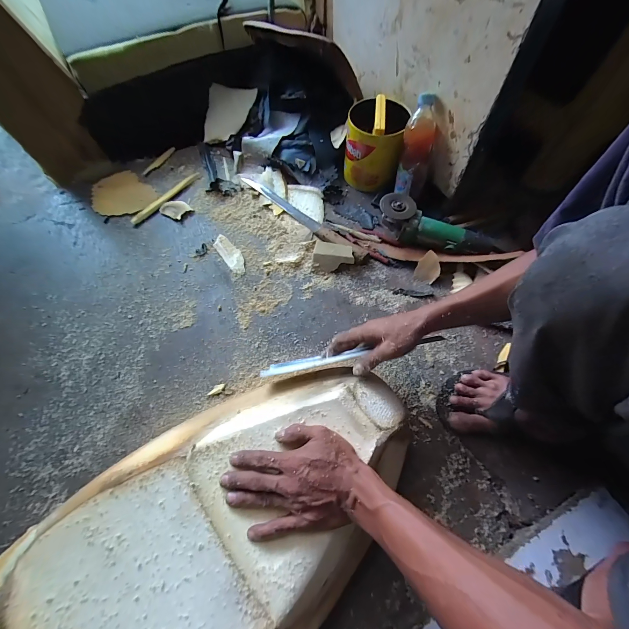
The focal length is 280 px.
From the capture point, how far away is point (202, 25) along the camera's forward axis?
2.393ft

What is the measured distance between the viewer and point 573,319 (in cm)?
20.4

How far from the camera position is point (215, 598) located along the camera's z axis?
317mm

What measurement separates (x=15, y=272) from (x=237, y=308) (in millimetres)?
556

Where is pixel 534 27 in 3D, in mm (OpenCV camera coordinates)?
(326, -425, 411)

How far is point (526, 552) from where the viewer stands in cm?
41.6

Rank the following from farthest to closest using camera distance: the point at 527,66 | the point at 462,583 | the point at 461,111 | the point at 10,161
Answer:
the point at 10,161
the point at 461,111
the point at 527,66
the point at 462,583

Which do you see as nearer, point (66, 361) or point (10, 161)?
point (66, 361)

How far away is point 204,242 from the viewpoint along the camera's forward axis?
2.294ft

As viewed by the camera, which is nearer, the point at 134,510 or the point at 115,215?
the point at 134,510

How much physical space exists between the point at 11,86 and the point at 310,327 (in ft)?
2.920

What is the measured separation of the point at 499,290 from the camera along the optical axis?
378mm

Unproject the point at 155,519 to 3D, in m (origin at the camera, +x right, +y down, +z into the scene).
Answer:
(-0.197, 0.254, 0.343)

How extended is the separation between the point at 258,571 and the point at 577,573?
0.461m

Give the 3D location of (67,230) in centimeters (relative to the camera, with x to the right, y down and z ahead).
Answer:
(-63.9, -21.7, 71.8)

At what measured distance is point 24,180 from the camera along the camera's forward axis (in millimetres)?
1005

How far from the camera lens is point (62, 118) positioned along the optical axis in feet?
2.406

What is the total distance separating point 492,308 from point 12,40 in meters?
1.092

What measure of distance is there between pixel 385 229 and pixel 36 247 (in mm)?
873

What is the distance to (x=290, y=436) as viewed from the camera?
354mm

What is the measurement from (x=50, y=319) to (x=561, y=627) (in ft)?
2.882

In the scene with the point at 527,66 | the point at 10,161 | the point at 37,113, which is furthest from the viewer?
the point at 10,161
